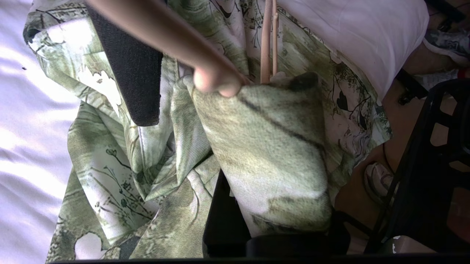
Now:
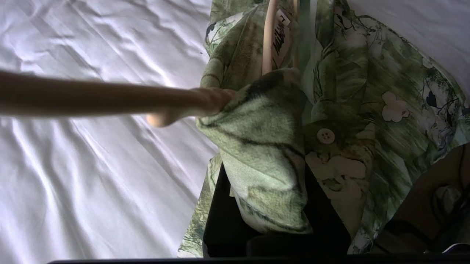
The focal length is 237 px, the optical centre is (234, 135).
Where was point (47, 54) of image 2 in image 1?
out of view
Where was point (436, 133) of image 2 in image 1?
[350, 140]
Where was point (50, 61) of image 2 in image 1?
out of view
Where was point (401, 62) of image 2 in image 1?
[308, 57]
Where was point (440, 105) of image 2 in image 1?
[352, 107]
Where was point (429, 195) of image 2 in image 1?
[360, 174]
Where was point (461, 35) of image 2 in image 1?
[368, 22]
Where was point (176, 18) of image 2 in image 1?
out of view
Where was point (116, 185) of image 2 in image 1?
out of view
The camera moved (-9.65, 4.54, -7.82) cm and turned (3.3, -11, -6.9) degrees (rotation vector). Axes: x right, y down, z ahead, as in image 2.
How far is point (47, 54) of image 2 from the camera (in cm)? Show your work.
In image 1: out of view, so can't triangulate
Depth by eye ~ 33.0 cm
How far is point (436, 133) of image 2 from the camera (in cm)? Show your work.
In image 1: (350, 140)
Lens distortion: small
Corrected for the turn = (350, 140) rotated by (-3.3, 11, 6.9) degrees = (411, 174)
Shift in y = 174 - 133 = 41 px
Pixels from centre = 174 - 135 = 39 px
Depth = (focal length * move down - pixels from centre * move ahead) / shift = (237 * 4.54 - 39 * (-7.82)) / 41 = (1075.98 - (-304.98)) / 41 = 1380.96 / 41 = 33.7 cm
